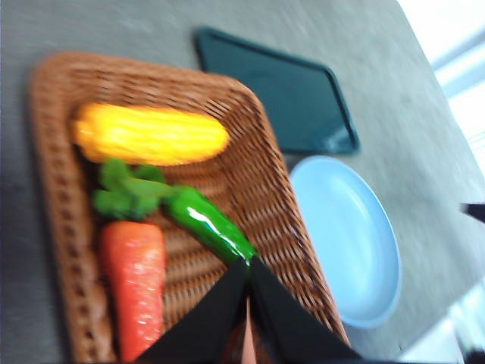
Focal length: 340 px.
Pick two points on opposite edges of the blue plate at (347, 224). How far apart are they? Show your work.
Real size ≈ 20.8 cm
Edges: (322, 157), (384, 320)
Apparent size = √((384 - 322)² + (320 - 157)²) = 174 px
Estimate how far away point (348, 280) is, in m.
0.42
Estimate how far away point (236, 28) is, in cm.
48.0
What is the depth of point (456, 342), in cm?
50.6
